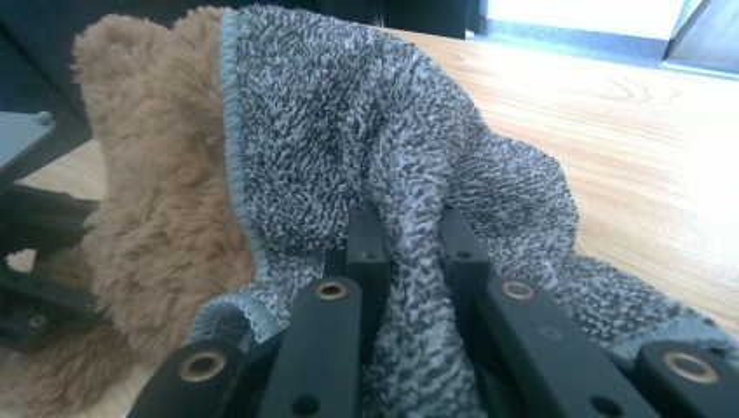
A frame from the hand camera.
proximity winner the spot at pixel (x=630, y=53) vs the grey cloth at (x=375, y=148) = the grey cloth at (x=375, y=148)
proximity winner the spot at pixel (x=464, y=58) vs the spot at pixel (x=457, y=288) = the spot at pixel (x=457, y=288)
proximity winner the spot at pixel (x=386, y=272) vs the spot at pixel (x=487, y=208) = the spot at pixel (x=386, y=272)
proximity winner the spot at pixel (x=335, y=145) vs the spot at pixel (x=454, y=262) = the spot at pixel (x=454, y=262)
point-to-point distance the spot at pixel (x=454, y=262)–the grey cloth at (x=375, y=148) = 3.7 centimetres
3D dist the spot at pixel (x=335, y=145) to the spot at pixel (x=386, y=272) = 4.3 centimetres
